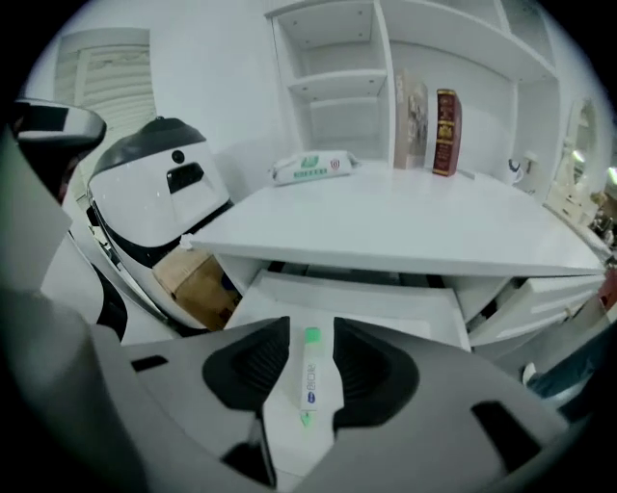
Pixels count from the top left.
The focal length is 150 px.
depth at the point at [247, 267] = 249 millimeters
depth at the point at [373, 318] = 244 millimeters
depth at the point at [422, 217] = 133 millimeters
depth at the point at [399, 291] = 197 millimeters
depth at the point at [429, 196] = 176 millimeters
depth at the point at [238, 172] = 753 millimeters
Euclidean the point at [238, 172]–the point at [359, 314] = 911 millimeters
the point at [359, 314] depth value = 252 millimeters
